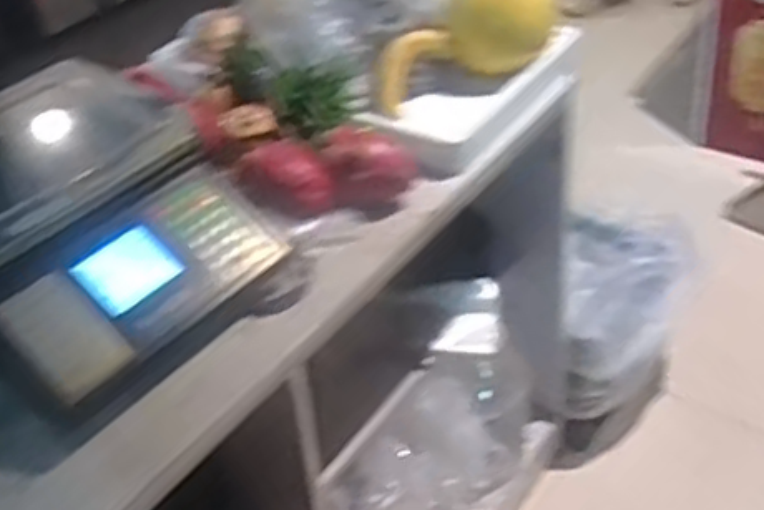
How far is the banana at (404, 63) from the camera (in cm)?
139.7
